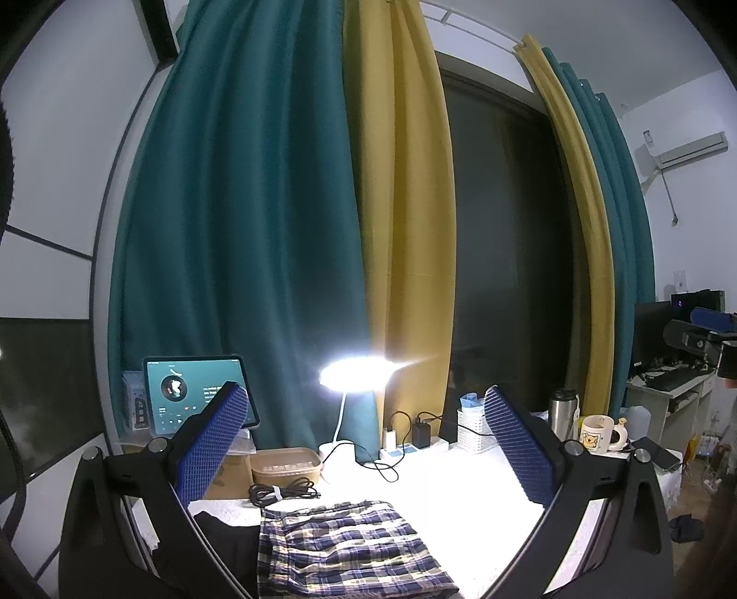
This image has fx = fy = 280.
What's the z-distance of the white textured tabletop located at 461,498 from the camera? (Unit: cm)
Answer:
46.7 cm.
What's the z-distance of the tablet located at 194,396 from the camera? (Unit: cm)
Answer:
48.6 cm.
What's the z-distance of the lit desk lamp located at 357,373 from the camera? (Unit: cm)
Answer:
53.2 cm.
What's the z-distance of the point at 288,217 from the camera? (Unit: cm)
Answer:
63.3 cm.
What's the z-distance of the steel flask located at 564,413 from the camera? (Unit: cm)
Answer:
55.8 cm.
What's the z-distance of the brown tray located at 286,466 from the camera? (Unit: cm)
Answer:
53.8 cm.
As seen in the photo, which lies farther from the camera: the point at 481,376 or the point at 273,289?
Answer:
The point at 481,376.
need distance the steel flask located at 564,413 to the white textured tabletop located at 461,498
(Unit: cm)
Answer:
35.0 cm.
